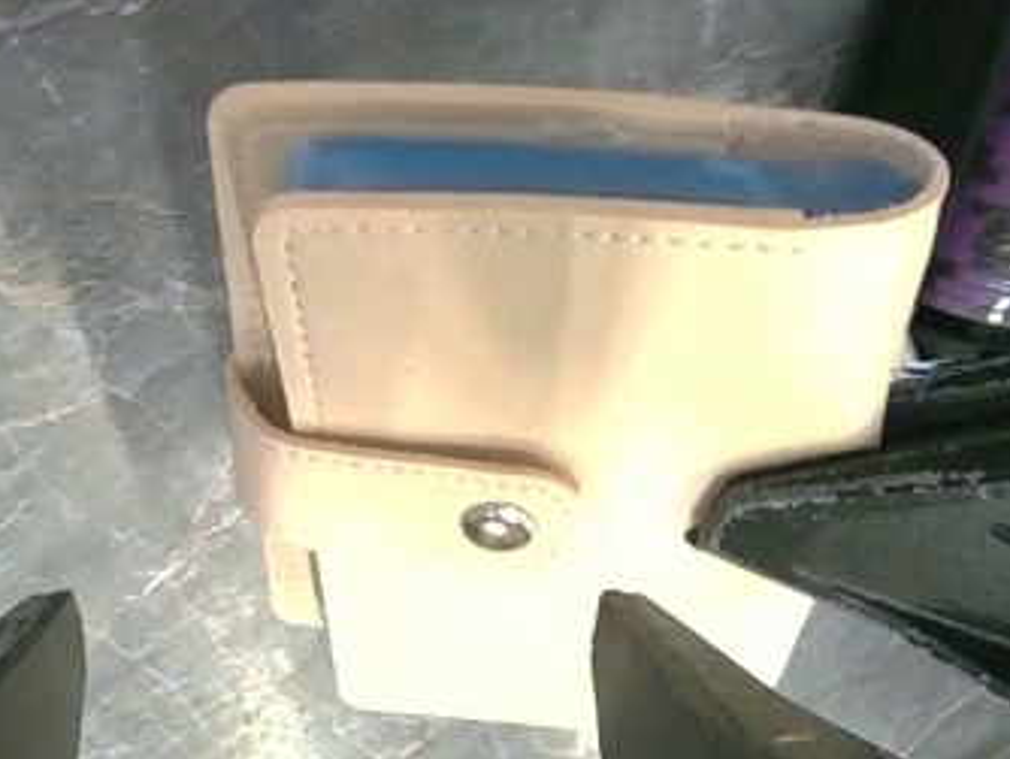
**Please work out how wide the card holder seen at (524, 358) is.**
8.3 cm

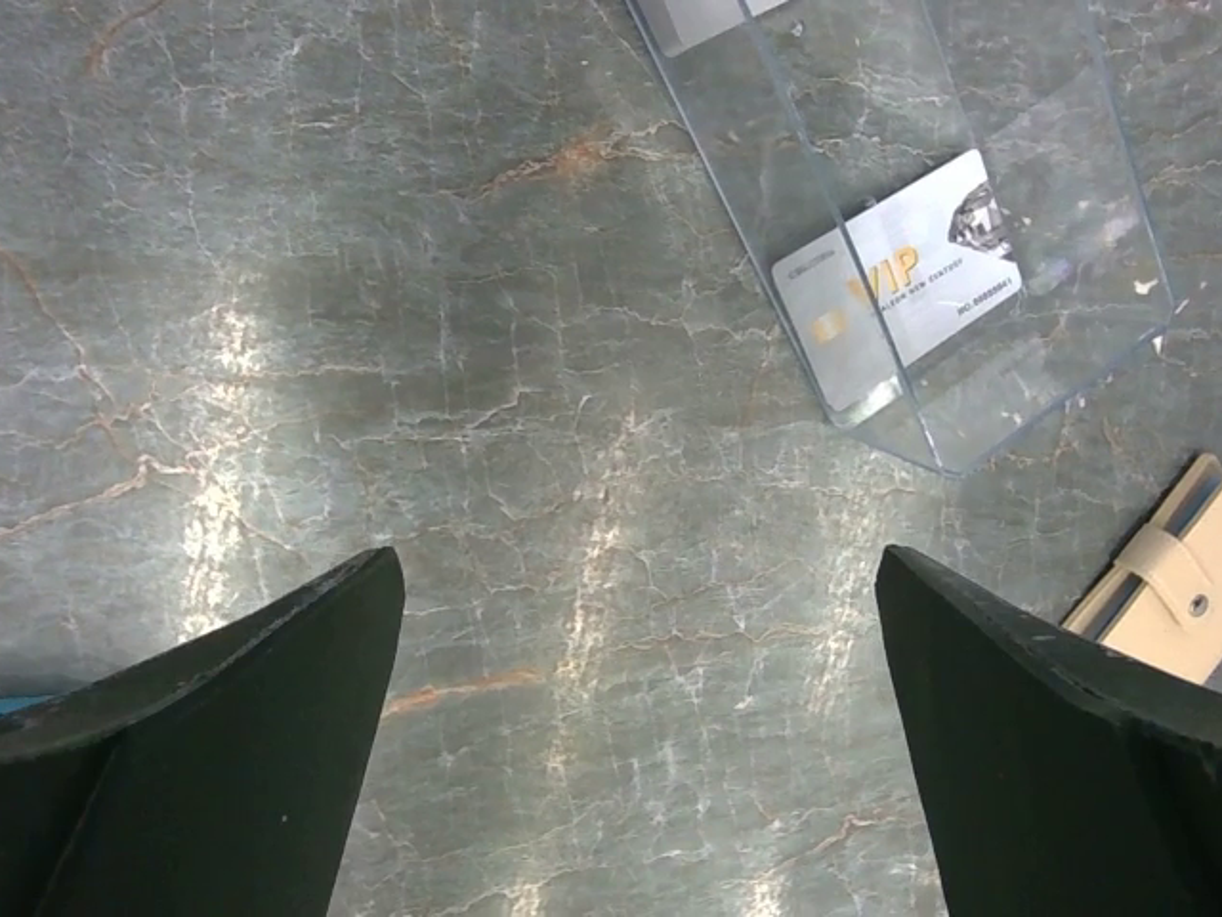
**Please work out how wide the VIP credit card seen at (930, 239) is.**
5.5 cm

